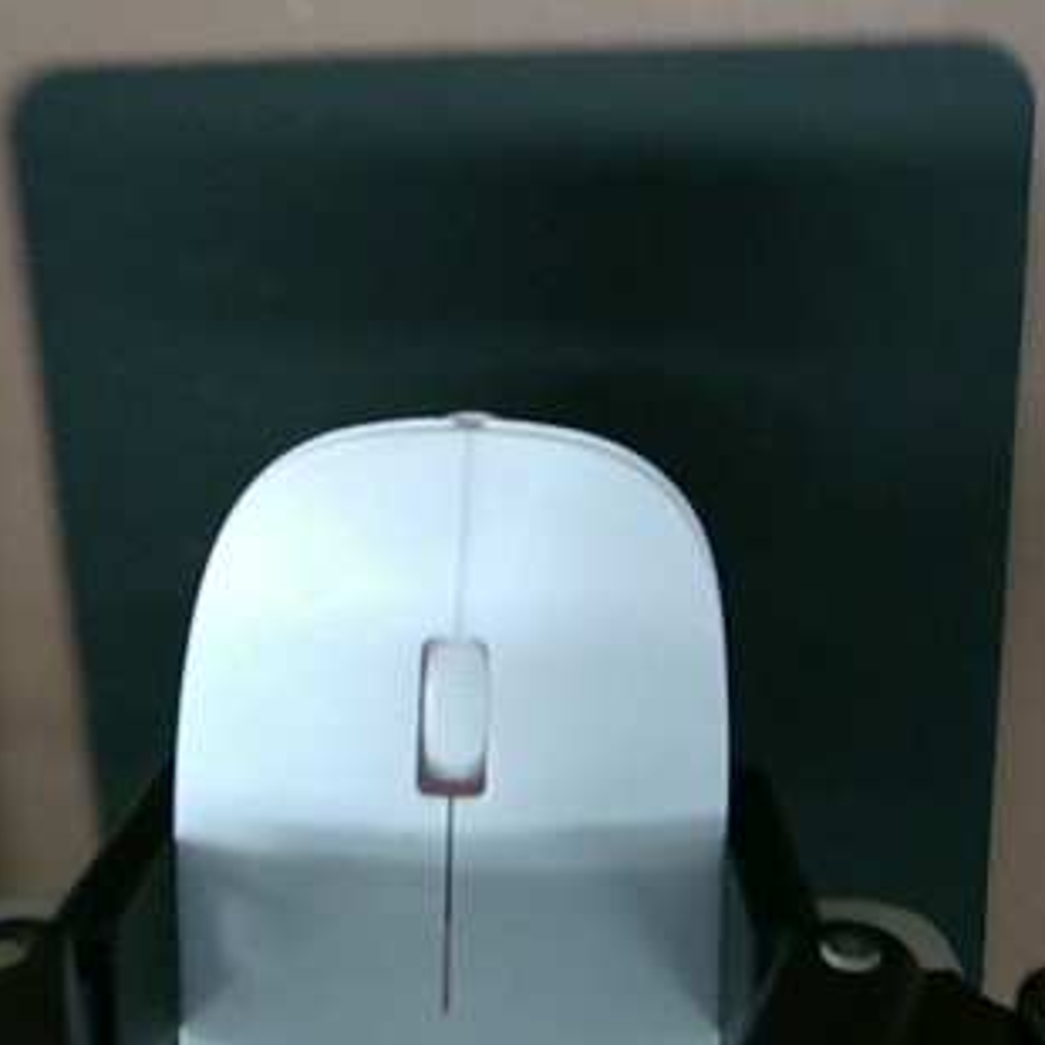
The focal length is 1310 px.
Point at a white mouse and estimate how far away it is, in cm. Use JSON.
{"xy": [456, 743], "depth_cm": 13.5}
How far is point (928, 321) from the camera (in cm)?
20.7
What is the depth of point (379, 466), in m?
0.139
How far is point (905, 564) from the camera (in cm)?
21.7
